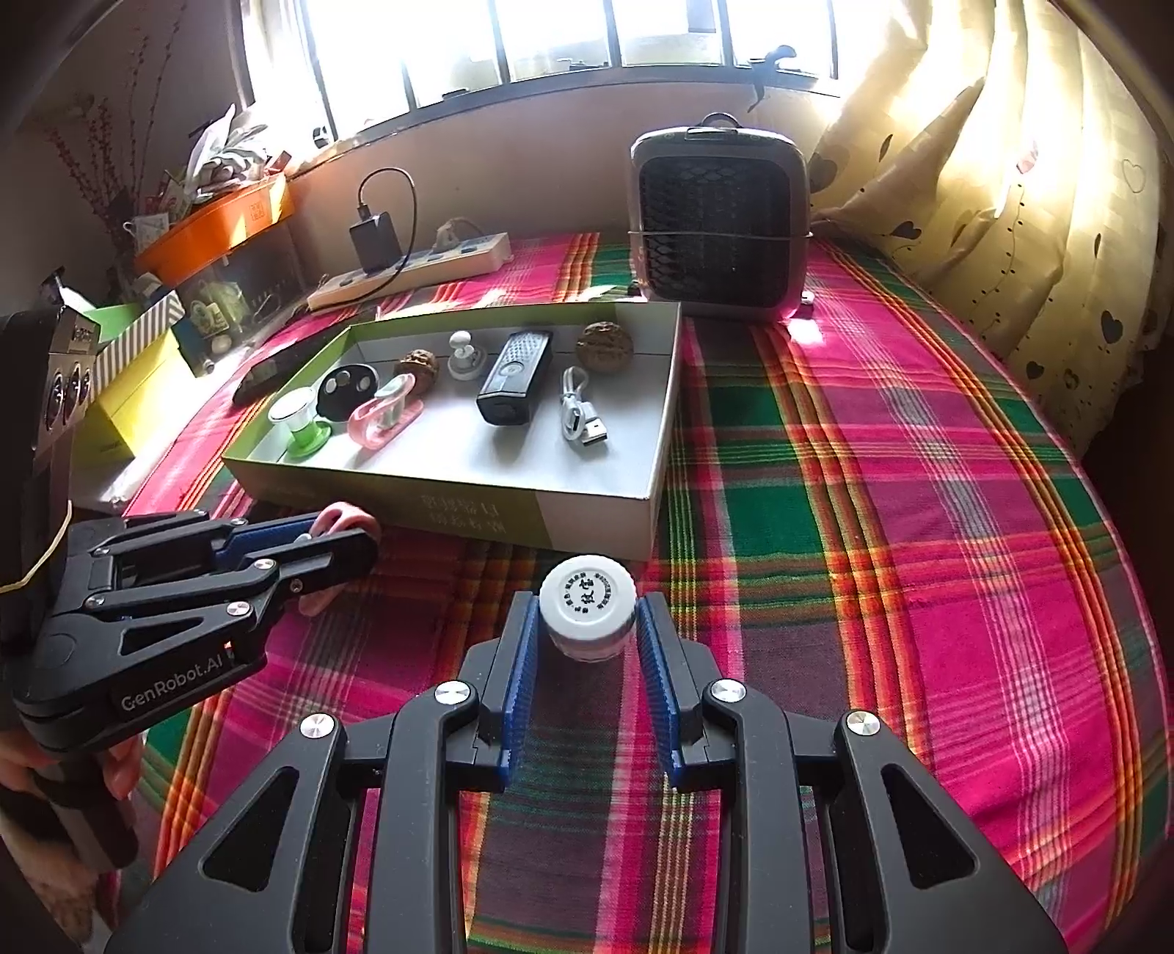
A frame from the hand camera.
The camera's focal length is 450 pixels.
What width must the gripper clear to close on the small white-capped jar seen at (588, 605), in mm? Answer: Maybe 26 millimetres.
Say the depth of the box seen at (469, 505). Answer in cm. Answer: Maybe 16.2 centimetres.
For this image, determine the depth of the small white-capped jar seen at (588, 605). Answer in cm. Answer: Roughly 11.8 centimetres.
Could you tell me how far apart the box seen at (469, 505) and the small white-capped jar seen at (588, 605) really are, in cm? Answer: 6.7 centimetres or so.
